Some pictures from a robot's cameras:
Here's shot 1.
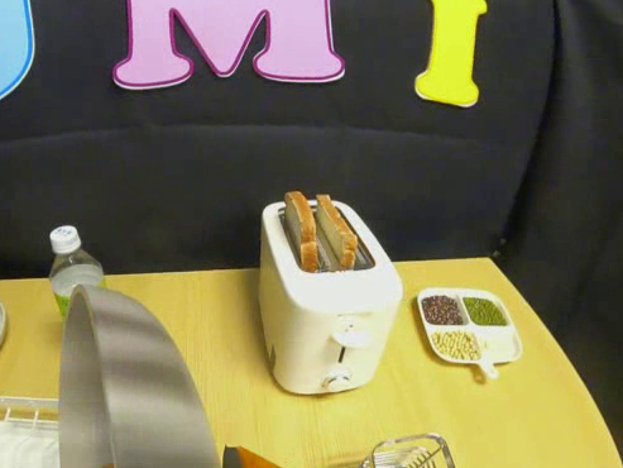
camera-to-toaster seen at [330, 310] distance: 368 mm
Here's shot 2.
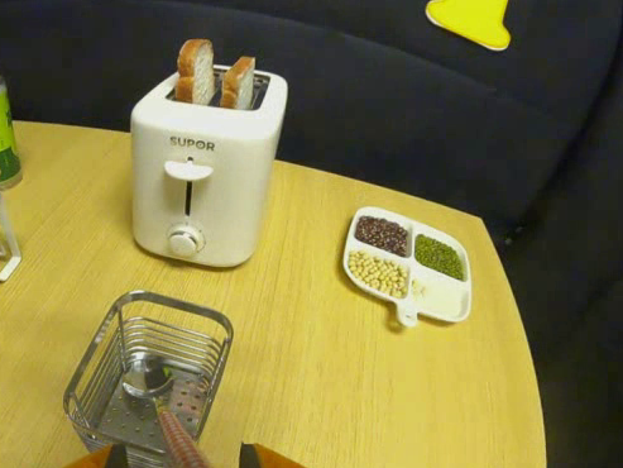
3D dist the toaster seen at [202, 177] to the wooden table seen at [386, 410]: 249 mm
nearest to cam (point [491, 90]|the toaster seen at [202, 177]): the toaster seen at [202, 177]
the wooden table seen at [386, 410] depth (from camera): 296 mm
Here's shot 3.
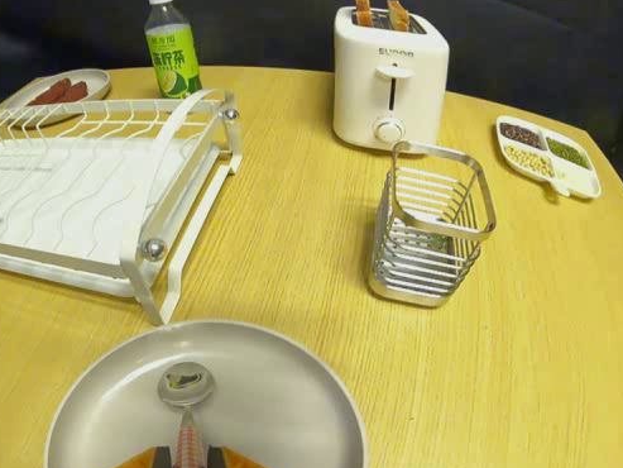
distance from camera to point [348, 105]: 441 mm
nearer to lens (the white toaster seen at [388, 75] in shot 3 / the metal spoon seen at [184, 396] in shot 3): the metal spoon
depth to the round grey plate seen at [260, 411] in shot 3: 235 mm
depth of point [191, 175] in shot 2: 298 mm
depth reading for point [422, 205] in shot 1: 805 mm
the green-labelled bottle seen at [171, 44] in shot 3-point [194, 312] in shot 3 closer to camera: point [194, 312] in shot 3
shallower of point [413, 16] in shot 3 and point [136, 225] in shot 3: point [136, 225] in shot 3
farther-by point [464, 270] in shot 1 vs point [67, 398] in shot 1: 516 mm
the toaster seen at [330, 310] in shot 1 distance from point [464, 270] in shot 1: 419 mm
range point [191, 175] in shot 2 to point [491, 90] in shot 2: 570 mm
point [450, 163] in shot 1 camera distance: 775 mm
